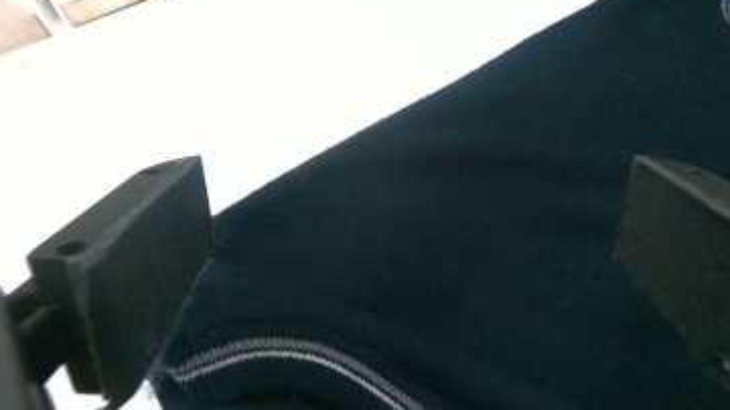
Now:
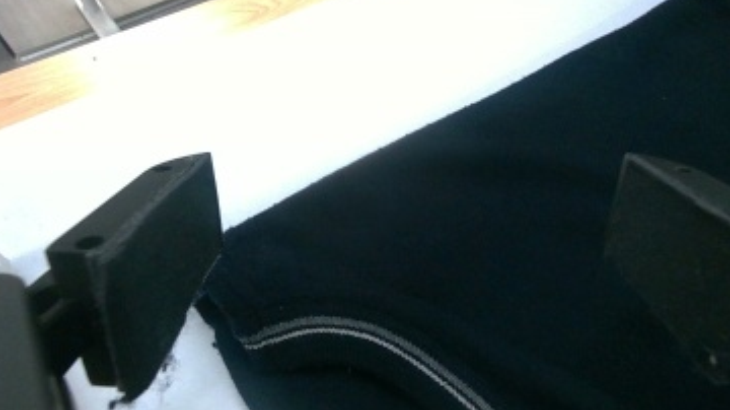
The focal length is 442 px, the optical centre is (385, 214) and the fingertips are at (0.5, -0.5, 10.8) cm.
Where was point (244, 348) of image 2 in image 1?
[174, 380]
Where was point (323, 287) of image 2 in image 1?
[263, 304]
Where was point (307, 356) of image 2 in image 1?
[245, 384]
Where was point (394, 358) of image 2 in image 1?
[341, 380]
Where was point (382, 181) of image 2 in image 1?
[332, 183]
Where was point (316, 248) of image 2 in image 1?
[258, 260]
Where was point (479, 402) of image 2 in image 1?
out of view
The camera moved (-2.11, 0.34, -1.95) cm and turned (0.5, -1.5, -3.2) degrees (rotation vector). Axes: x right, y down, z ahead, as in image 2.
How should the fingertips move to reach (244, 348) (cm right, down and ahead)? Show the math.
Same point in image 1: (174, 380)
Lens distortion: small
With the camera's turn undone = (174, 380) rotated by (-0.5, 1.5, 3.2) degrees = (178, 371)
Disparity in x = 178 - 244 = -66 px
Pixels from centre = 178 - 385 = -207 px
Depth = (focal length * move right - pixels from centre * move ahead) / disparity = (442 * (-2.11) - (-207) * (-1.95)) / (-66) = (-932.62 - 403.65) / (-66) = -1336.27 / (-66) = 20.2 cm
Right of the camera = (x - centre x) * depth / focal length = (244 - 385) * 20.2 / 442 = -6.4 cm
Down from the camera = (y - centre y) * depth / focal length = (348 - 214) * 20.2 / 442 = 6.1 cm
Offset = (right, down, depth) - fingertips = (-6.4, 6.1, 20.2) - (0.5, -0.5, 10.8) = (-6.9, 6.6, 9.4) cm
Between the fingers? no
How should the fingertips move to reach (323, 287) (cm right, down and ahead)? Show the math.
Same point in image 1: (263, 304)
Lens distortion: small
With the camera's turn undone = (263, 304) rotated by (-0.5, 1.5, 3.2) degrees = (270, 301)
Disparity in x = 270 - 323 = -53 px
Pixels from centre = 270 - 385 = -115 px
Depth = (focal length * move right - pixels from centre * move ahead) / disparity = (442 * (-2.11) - (-115) * (-1.95)) / (-53) = (-932.62 - 224.25) / (-53) = -1156.87 / (-53) = 21.8 cm
Right of the camera = (x - centre x) * depth / focal length = (323 - 385) * 21.8 / 442 = -3.1 cm
Down from the camera = (y - centre y) * depth / focal length = (287 - 214) * 21.8 / 442 = 3.6 cm
Offset = (right, down, depth) - fingertips = (-3.1, 3.6, 21.8) - (0.5, -0.5, 10.8) = (-3.6, 4.1, 11.0) cm
Between the fingers? no
